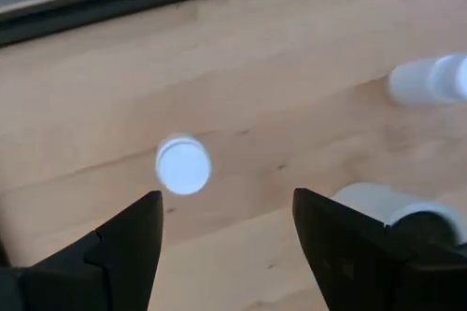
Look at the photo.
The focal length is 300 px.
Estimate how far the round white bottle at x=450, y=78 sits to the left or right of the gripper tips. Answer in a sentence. My estimate is 194 mm right.
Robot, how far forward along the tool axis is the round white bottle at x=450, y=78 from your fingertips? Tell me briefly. Around 151 mm to go.
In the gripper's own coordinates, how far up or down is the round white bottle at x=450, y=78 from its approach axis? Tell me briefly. Estimate: 24 mm up.
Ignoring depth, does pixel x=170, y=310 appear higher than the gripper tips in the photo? No.
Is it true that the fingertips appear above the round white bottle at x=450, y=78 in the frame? No.
